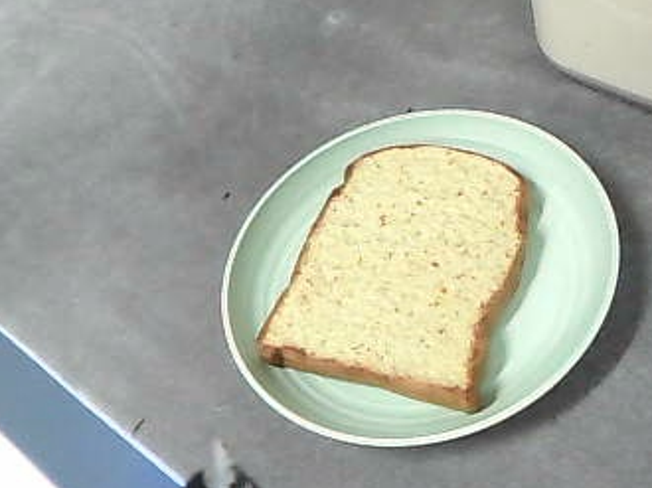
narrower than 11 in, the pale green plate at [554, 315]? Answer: Yes.
